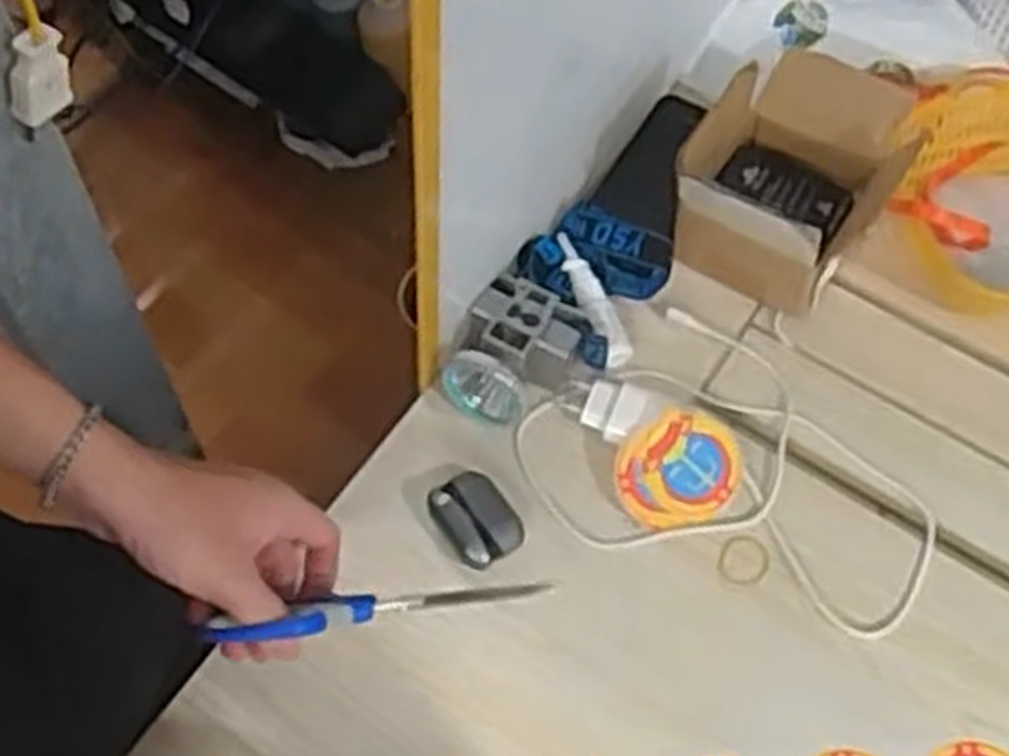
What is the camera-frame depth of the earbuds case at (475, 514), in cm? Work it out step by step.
Edges: (447, 479), (503, 558)
True size parallel to the image plane ≈ 6.1 cm
Apparent size = √((503 − 447)² + (558 − 479)²) = 97 px
Focal length ≈ 1240 px
Depth = focal length × true size / apparent size = 1240 × 6.1 / 97 = 78.0 cm
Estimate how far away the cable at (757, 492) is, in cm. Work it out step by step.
Edges: (530, 407), (913, 606)
True size parallel to the image plane ≈ 27.3 cm
Apparent size = √((913 − 530)² + (606 − 407)²) = 432 px
Depth = focal length × true size / apparent size = 1240 × 27.3 / 432 = 78.4 cm
